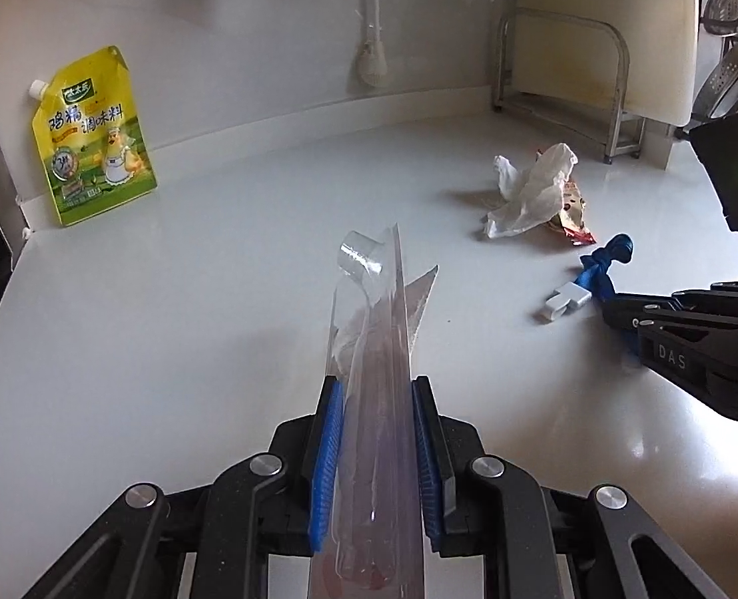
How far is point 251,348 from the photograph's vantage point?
22.5cm

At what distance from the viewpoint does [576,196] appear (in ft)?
0.935

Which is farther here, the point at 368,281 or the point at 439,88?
the point at 439,88

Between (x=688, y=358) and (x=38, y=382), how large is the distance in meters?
0.354

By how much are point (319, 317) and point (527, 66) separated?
47.0 cm

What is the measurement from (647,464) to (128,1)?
1.853ft

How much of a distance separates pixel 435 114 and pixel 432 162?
0.171 m

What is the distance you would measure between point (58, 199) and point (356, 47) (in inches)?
15.50

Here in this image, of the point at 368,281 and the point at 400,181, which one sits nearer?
the point at 368,281

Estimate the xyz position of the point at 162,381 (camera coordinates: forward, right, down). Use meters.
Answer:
(0.207, -0.116, 0.047)

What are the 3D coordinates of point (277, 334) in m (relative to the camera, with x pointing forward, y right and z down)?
(0.232, -0.053, 0.020)

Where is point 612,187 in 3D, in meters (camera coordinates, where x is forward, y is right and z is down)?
(0.360, 0.254, -0.115)

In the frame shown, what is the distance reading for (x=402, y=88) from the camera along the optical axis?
0.488 metres

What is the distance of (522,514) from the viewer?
0.220 ft

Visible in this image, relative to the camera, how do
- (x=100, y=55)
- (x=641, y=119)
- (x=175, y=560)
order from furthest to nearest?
(x=641, y=119) > (x=100, y=55) > (x=175, y=560)

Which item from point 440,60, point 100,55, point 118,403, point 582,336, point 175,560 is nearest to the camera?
point 175,560

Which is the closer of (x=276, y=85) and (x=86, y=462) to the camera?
(x=86, y=462)

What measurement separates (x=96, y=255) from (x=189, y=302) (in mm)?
143

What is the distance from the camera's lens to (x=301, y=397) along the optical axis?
199 mm

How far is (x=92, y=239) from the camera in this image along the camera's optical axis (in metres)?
0.334

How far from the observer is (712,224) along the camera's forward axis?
30.7 cm

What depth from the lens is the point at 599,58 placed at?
354 millimetres

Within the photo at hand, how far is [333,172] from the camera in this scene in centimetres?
39.3
